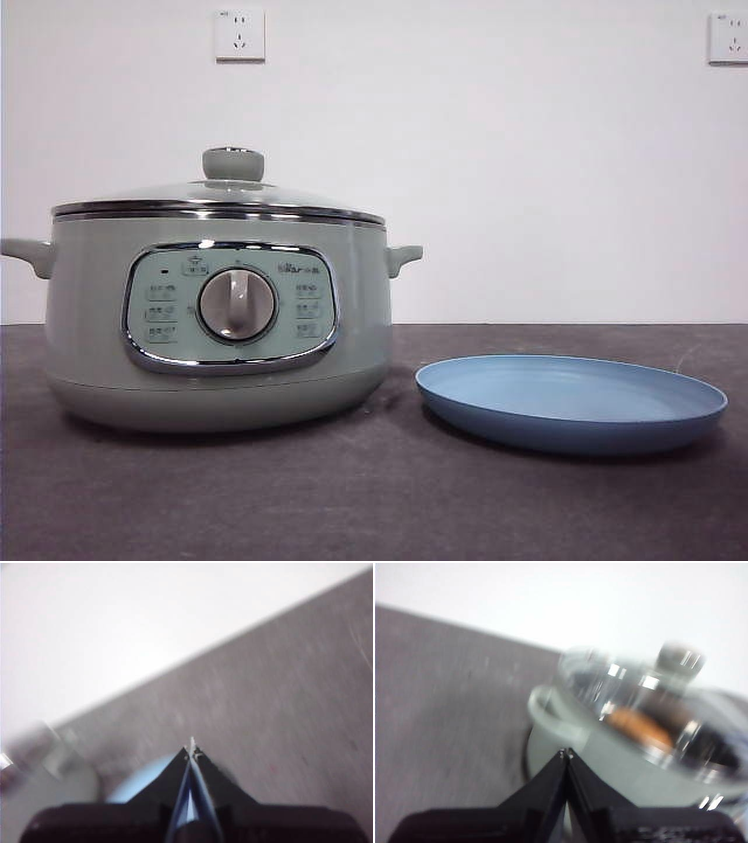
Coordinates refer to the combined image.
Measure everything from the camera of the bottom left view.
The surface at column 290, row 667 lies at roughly 48.1 centimetres from the camera.
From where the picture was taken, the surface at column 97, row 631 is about 79.8 centimetres away.
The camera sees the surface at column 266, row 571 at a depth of 68.5 centimetres.
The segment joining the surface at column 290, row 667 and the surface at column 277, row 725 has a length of 15.8 centimetres.
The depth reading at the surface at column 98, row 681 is 88.8 centimetres.
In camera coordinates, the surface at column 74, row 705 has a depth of 94.4 centimetres.
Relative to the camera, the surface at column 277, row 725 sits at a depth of 37.1 centimetres.
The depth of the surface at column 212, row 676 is 62.1 centimetres.
